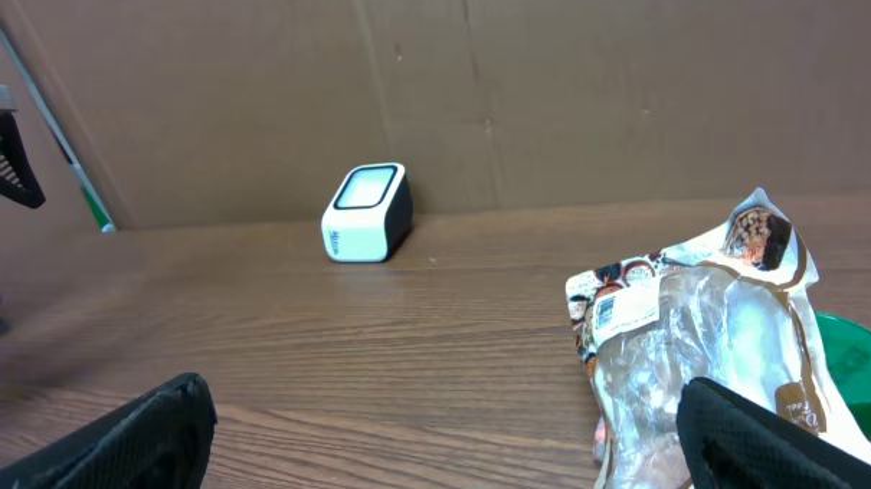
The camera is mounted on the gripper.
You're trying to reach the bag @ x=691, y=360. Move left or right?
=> right
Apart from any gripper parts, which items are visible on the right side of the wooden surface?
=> A printed bag with a clear window and a green object
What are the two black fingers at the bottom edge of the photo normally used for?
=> They are normally used for grasping and holding objects.
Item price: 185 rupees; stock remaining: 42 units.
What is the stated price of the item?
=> 185 rupees
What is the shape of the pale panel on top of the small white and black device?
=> The panel is roughly square with rounded corners.
